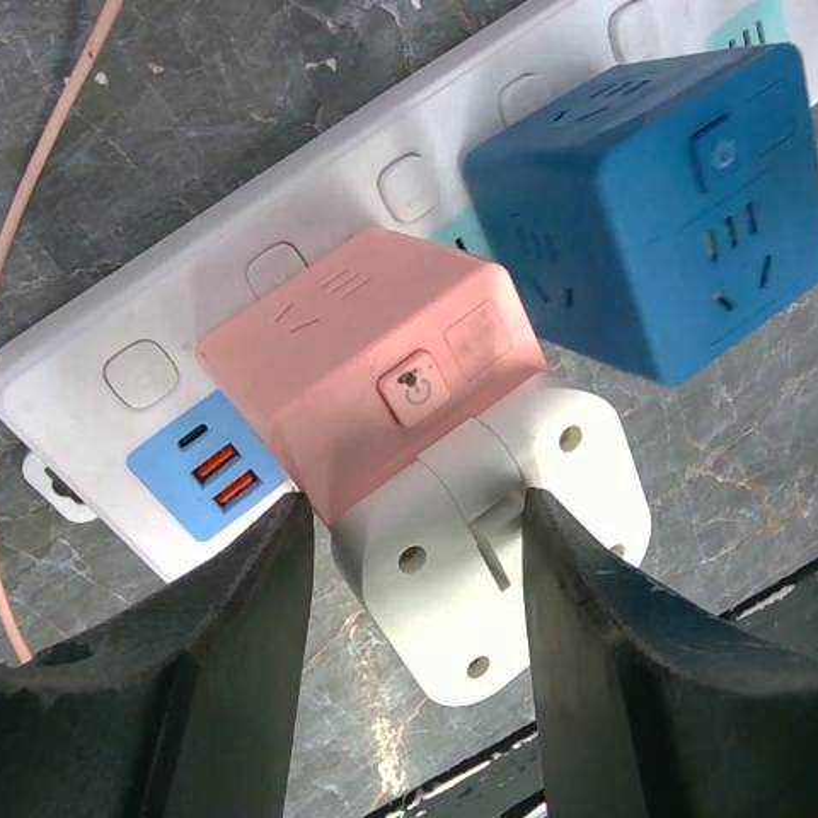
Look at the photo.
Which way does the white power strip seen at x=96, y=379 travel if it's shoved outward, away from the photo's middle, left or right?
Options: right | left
left
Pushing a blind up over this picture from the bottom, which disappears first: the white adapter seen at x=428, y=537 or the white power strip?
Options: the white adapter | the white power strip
the white adapter
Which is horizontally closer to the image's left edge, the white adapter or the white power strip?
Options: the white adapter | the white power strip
the white power strip
